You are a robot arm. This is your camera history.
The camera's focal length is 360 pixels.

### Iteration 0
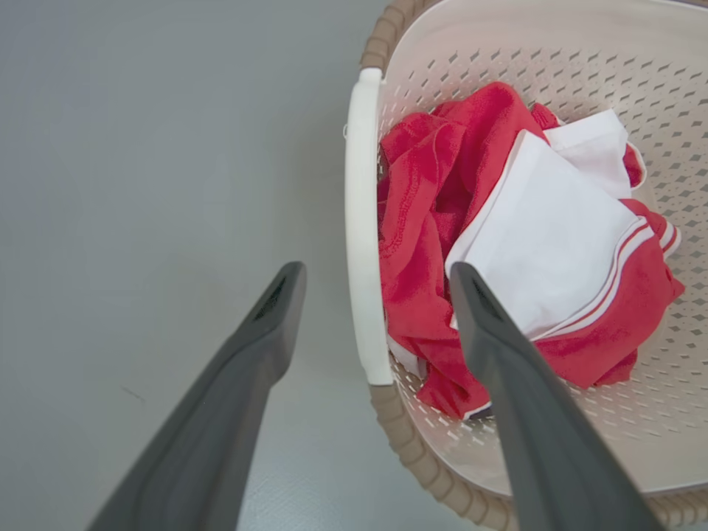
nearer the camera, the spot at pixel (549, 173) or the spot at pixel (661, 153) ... the spot at pixel (549, 173)
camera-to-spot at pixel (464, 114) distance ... 19 centimeters
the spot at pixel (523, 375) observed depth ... 7 centimeters

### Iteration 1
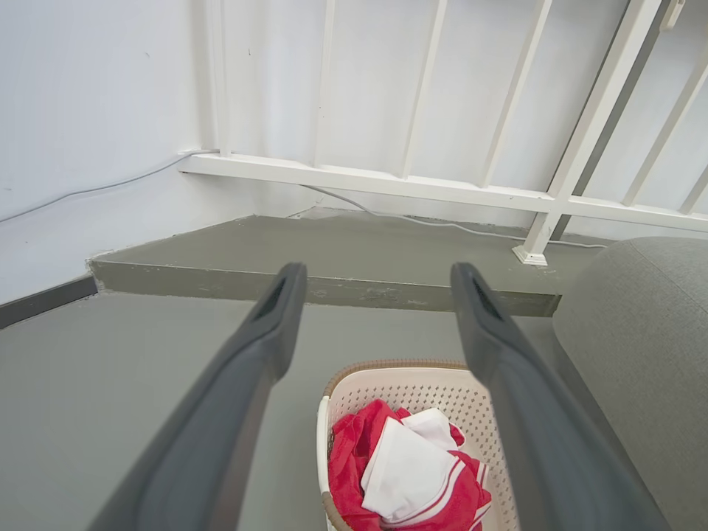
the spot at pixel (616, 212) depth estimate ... 88 centimeters

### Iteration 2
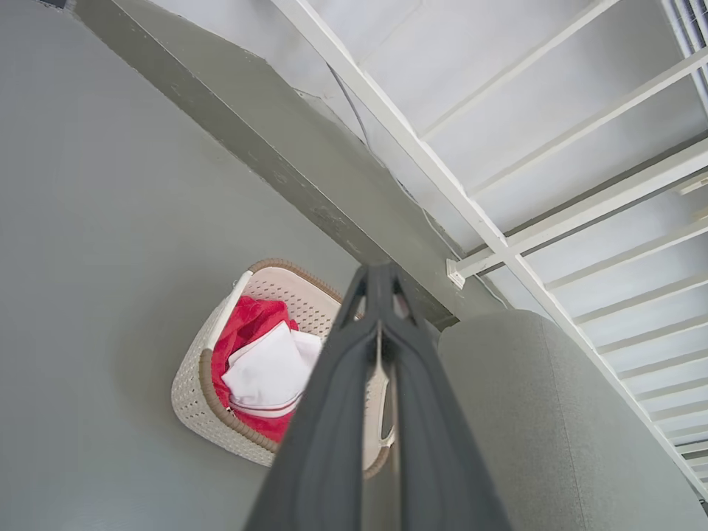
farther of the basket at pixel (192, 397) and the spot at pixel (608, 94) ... the spot at pixel (608, 94)
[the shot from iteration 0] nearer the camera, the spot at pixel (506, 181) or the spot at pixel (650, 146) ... the spot at pixel (506, 181)
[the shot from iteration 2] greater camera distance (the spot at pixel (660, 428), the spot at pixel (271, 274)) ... the spot at pixel (660, 428)
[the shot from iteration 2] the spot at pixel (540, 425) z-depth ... 52 centimeters
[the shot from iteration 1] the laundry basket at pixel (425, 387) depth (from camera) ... 56 centimeters
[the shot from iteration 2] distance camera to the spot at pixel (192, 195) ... 61 centimeters
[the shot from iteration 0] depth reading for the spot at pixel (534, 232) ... 20 centimeters
